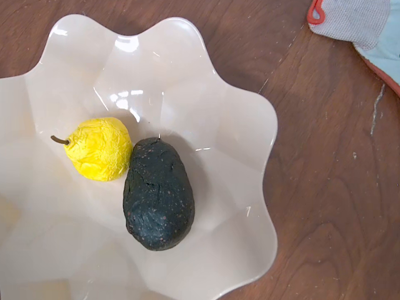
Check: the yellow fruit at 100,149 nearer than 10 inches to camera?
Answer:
Yes.
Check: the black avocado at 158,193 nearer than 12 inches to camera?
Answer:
Yes.
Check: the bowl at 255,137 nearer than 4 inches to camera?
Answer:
No.
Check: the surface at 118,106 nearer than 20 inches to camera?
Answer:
Yes.
